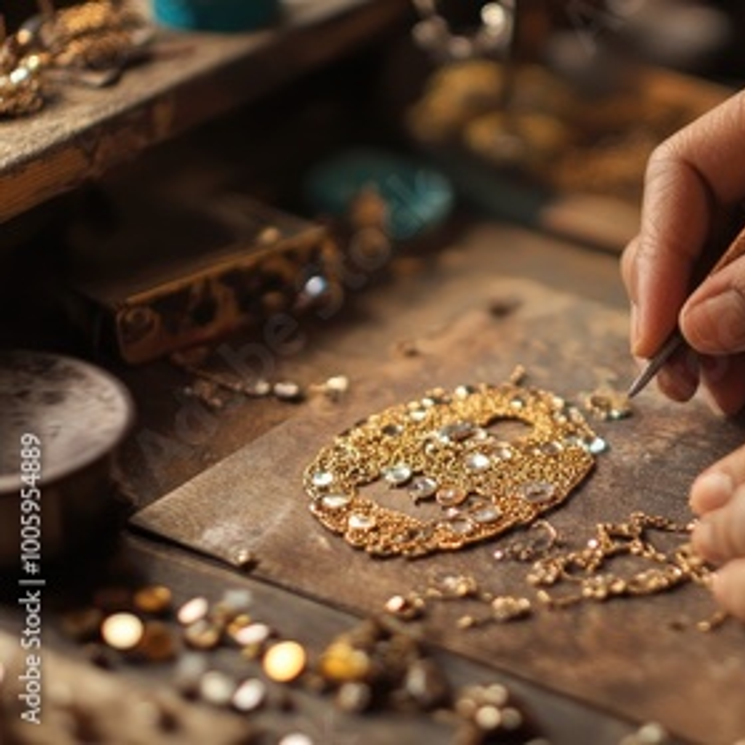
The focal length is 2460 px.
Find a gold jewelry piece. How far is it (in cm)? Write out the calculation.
Location: (576, 576)
Endpoints: (384, 607), (698, 557)
Span in the image = sqrt((698 - 384)^2 + (607 - 557)^2) = 318 px
True span ≈ 9.3 cm
Depth = focal length * true span / span in the image = 2460 * 9.3 / 318 = 71.9 cm
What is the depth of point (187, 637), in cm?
69.0
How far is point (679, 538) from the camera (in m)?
0.73
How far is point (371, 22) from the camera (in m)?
0.94
